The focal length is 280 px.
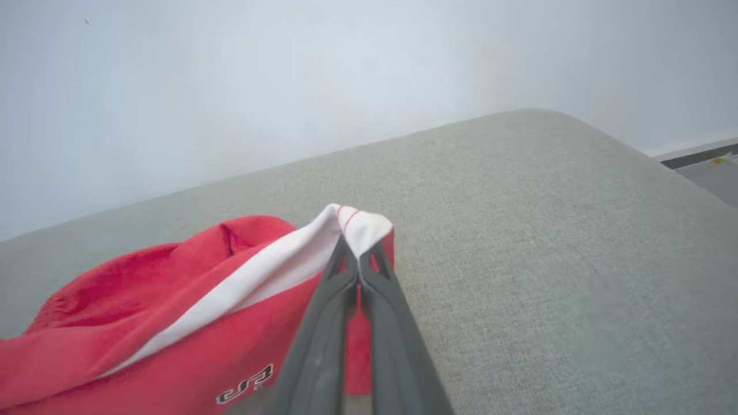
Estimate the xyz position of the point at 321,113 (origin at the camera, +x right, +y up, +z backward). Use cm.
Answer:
(-9.3, 21.9, -53.2)

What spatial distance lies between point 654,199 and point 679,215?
2.4cm

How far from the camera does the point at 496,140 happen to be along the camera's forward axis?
354 mm

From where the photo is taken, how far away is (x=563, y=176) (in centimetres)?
27.7

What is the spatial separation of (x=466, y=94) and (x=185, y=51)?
0.495m

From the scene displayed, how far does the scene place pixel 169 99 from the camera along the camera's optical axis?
1.601 ft

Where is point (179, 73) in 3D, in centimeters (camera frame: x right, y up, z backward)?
(-32.5, 26.5, -46.6)

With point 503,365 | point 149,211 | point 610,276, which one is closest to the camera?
point 503,365

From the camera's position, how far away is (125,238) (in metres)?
0.334

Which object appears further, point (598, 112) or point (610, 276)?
point (598, 112)

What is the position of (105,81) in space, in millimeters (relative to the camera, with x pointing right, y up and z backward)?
(-455, 253, -459)

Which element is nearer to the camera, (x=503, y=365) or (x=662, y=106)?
(x=503, y=365)

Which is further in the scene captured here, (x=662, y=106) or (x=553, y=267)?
(x=662, y=106)

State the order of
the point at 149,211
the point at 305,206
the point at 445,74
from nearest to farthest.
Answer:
1. the point at 305,206
2. the point at 149,211
3. the point at 445,74

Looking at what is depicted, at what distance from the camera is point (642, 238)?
8.21 inches

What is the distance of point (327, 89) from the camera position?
19.96 inches

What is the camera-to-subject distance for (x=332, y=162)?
0.389 m

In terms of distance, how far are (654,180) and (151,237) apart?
0.535 m

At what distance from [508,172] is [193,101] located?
20.97 inches

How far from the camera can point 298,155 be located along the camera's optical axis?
22.71 inches

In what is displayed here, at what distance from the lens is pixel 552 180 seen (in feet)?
0.899

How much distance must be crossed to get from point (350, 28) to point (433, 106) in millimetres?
201

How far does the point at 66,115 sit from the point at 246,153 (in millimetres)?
321
